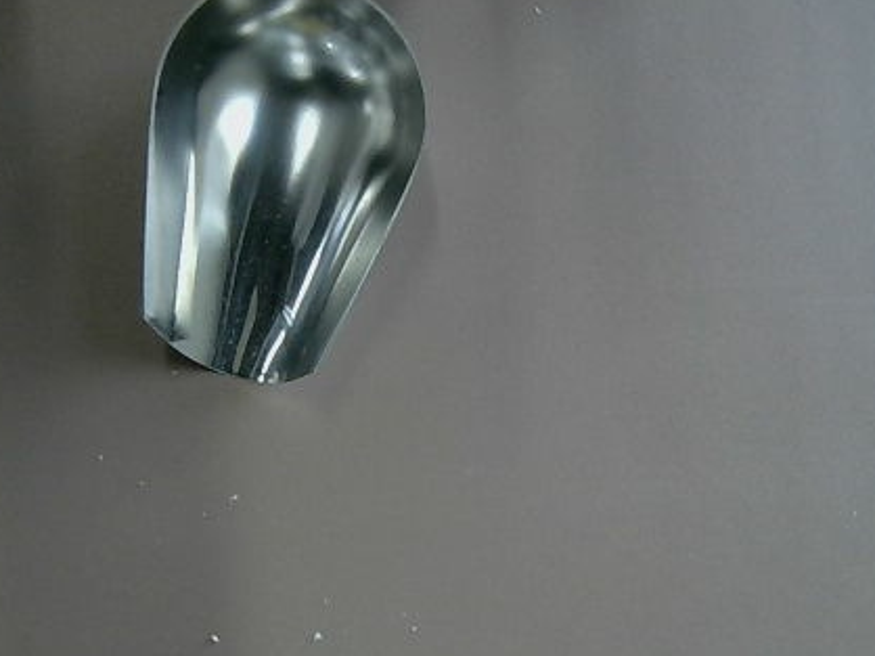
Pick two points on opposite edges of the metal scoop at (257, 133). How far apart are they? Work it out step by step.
True size ≈ 9.8 cm
Opposite edges: (148, 127), (422, 143)
Size in the image = √((422 - 148)² + (143 - 127)²) = 274 px
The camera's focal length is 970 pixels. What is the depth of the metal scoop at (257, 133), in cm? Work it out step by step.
Distance from the camera = focal length × true size / size in the image = 970 × 9.8 / 274 = 34.7 cm
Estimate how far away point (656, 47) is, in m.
0.39
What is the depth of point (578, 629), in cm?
38.8
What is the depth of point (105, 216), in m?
0.38
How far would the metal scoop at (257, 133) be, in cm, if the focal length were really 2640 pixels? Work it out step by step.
Distance from the camera = focal length × true size / size in the image = 2640 × 9.8 / 274 = 94.4 cm
